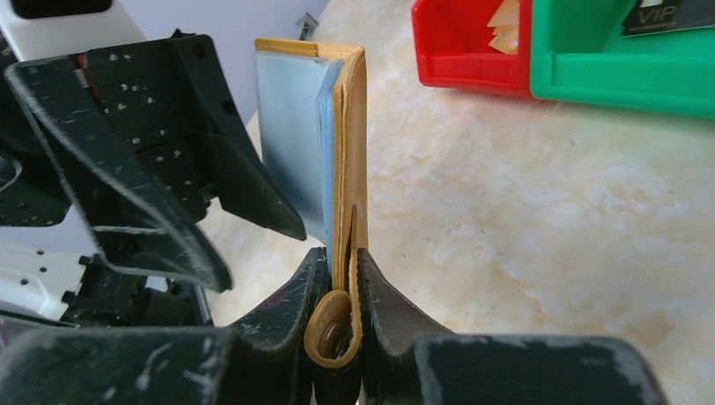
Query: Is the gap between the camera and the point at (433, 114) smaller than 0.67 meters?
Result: Yes.
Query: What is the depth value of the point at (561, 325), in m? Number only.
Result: 0.217
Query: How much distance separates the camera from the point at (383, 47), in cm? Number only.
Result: 49.6
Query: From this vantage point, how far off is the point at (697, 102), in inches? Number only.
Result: 7.5
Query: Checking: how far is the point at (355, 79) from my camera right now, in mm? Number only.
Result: 130
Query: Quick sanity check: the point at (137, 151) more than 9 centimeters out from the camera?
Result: Yes.
